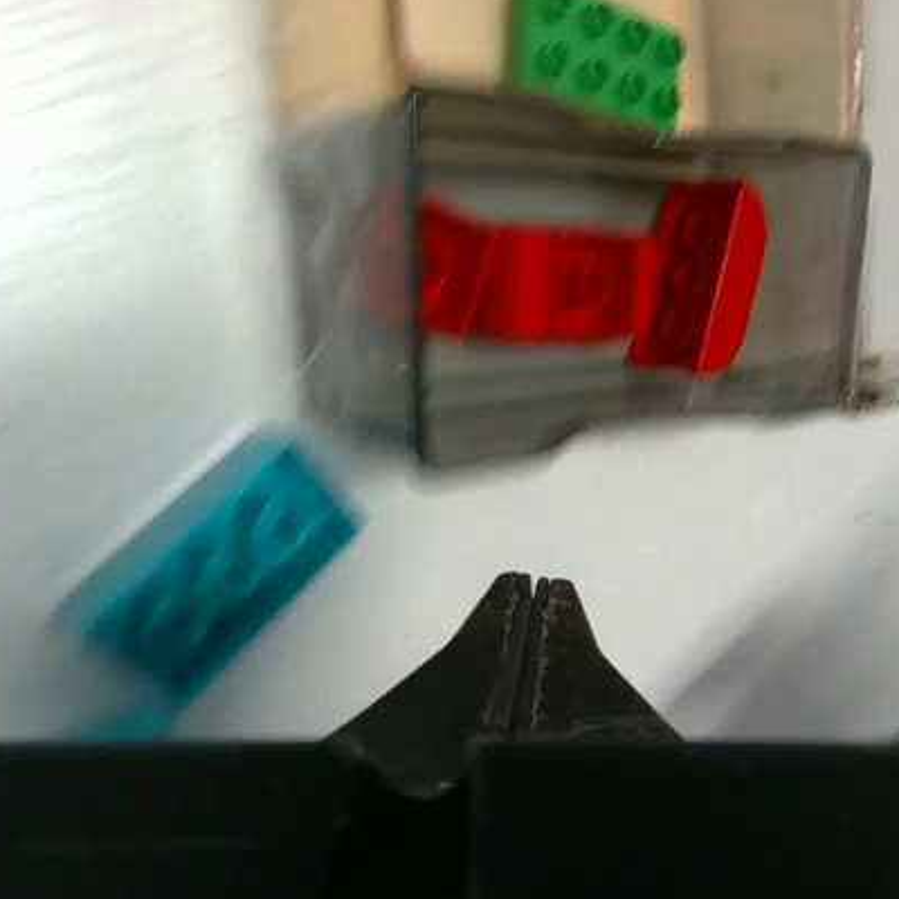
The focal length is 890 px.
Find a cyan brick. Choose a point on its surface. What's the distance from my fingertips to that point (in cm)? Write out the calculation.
Where the fingertips would meet: at (535, 597), depth ≈ 14.9 cm
Cyan brick: at (214, 558), depth ≈ 20.5 cm
Forward = object depth - fingertip depth = 20.5 - 14.9 = 5.6 cm
Right of the fingertips ≈ -7.7 cm
Down from the fingertips ≈ -0.3 cm
Straight-line distance = √(forward² + right² + down²) = √(5.6² + (-7.7)² + (-0.3)²) = 9.5 cm
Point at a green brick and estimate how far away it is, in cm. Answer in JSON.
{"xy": [596, 48], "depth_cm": 26.5}
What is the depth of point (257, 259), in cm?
22.2
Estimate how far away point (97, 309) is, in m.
0.200
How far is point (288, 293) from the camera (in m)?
0.228
